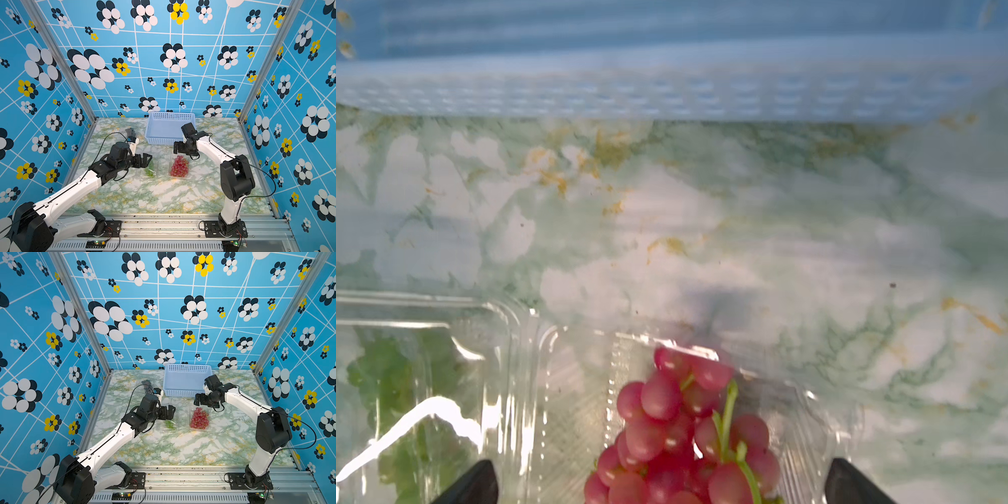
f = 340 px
**Robot, how far are your fingertips from the red grapes at (684,487) in centimetres? No need to be exact.**
6

